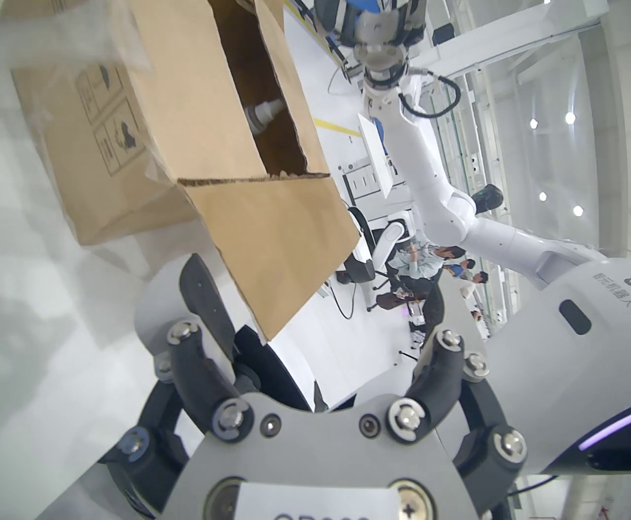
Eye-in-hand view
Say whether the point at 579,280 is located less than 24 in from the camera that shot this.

Yes.

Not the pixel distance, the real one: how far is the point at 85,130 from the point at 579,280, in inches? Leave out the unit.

23.7

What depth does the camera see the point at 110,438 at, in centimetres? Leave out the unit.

20.1

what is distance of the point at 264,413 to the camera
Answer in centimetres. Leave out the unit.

6.0

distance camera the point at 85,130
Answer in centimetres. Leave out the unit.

15.7

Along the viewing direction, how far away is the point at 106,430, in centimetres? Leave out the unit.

20.1

